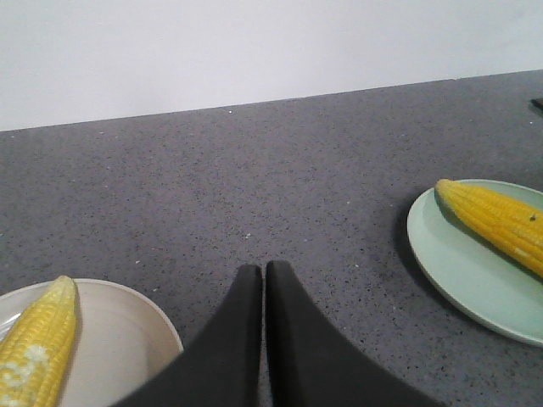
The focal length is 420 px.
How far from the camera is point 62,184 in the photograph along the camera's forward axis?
462 millimetres

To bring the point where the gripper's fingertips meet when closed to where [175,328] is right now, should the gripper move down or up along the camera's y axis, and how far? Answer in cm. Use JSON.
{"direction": "down", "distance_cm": 7.5}

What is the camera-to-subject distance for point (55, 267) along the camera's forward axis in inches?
14.66

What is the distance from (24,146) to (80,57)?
0.423ft

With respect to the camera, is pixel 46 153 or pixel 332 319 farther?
pixel 46 153

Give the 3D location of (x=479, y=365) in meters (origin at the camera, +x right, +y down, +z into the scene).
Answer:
(0.160, 0.136, 0.315)

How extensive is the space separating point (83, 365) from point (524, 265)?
371mm

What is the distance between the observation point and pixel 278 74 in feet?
2.032

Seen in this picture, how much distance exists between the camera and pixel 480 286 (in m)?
0.364

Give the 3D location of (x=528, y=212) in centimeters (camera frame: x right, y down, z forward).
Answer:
(23.5, 2.7, 37.7)

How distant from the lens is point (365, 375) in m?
0.066

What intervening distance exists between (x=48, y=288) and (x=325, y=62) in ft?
1.569

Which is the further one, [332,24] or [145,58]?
[332,24]

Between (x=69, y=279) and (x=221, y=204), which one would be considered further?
(x=221, y=204)

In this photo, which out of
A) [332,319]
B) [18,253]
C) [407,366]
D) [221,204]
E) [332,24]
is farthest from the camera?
[332,24]

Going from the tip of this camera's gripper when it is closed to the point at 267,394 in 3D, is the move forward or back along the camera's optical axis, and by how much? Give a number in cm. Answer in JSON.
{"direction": "forward", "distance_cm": 17.2}

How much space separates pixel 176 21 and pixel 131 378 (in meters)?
0.416

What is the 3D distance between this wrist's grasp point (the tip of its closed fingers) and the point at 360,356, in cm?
5.0

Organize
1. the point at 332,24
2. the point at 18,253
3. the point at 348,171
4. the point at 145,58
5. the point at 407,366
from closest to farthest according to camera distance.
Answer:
the point at 407,366 < the point at 18,253 < the point at 348,171 < the point at 145,58 < the point at 332,24

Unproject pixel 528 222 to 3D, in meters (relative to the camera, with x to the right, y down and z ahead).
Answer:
(0.231, 0.035, 0.371)

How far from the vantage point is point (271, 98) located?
0.638 meters

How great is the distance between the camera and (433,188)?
1.432 feet

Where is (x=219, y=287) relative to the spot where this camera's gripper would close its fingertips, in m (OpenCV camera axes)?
(-0.039, 0.061, 0.241)

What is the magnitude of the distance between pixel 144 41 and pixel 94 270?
30.5 cm

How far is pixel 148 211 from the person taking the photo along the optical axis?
17.08 inches

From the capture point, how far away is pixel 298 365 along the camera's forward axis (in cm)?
6.9

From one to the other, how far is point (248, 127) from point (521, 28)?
1.624ft
